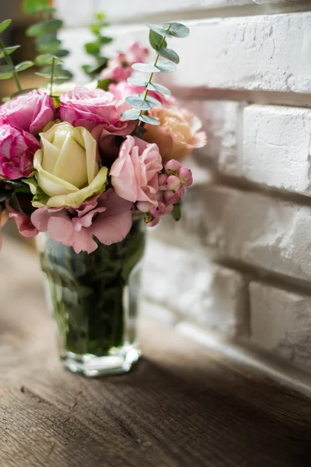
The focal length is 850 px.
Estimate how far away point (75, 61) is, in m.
0.915
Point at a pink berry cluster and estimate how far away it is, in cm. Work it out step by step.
Location: (167, 192)
Endpoints: (146, 224), (183, 167)
Size in pixels = √((183 - 146)² + (224 - 167)²) = 68 px
Real size ≈ 5.2 cm
Depth = focal length × real size / size in pixels = 850 × 5.2 / 68 = 65.0 cm
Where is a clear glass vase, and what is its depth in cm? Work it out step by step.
Location: (95, 301)
Endpoints: (98, 242), (98, 374)
Size in pixels = 374 - 242 = 132 px
Real size ≈ 11.3 cm
Depth = focal length × real size / size in pixels = 850 × 11.3 / 132 = 72.8 cm
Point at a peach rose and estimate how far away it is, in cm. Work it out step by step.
Location: (175, 132)
Endpoints: (146, 124), (204, 144)
Size in pixels = √((204 - 146)² + (144 - 124)²) = 61 px
Real size ≈ 5.0 cm
Depth = focal length × real size / size in pixels = 850 × 5.0 / 61 = 69.7 cm
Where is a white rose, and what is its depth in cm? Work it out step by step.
Location: (68, 166)
Endpoints: (64, 122), (70, 205)
Size in pixels = √((70 - 64)² + (205 - 122)²) = 83 px
Real size ≈ 6.2 cm
Depth = focal length × real size / size in pixels = 850 × 6.2 / 83 = 63.5 cm
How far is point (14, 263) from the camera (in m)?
1.035
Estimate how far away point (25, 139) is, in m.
0.646
